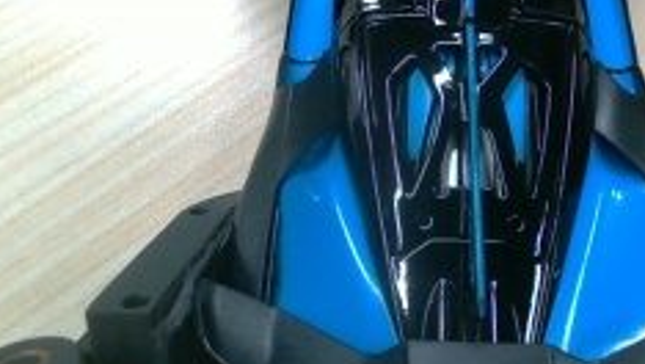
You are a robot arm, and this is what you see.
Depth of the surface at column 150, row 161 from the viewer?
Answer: about 12.7 cm
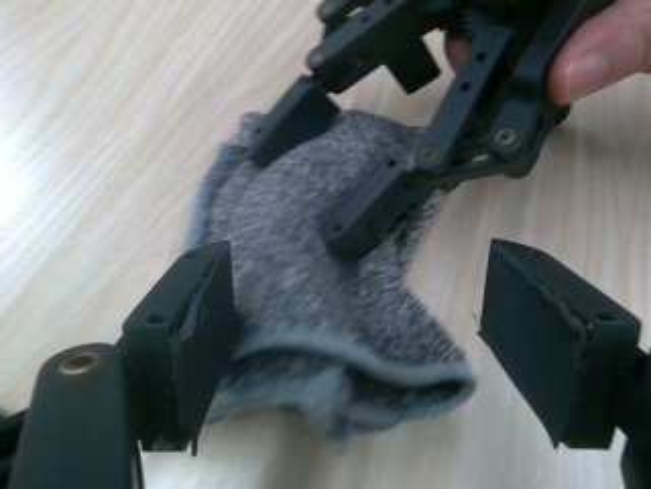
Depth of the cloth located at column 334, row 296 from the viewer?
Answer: about 12.9 cm
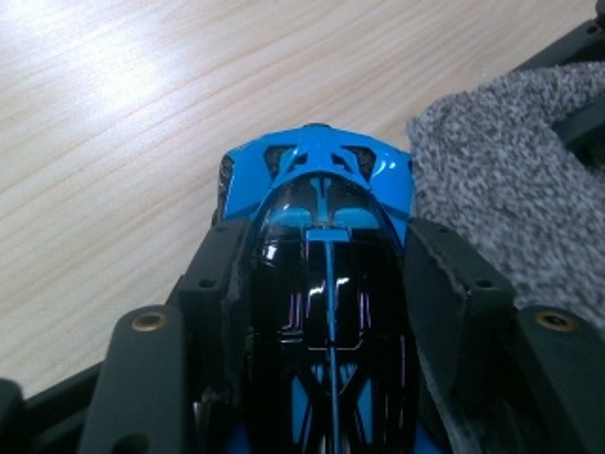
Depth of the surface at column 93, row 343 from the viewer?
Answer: about 12.4 cm
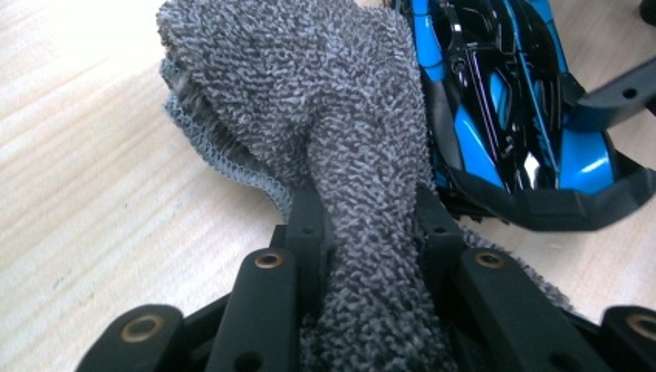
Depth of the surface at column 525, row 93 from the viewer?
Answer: about 11.1 cm
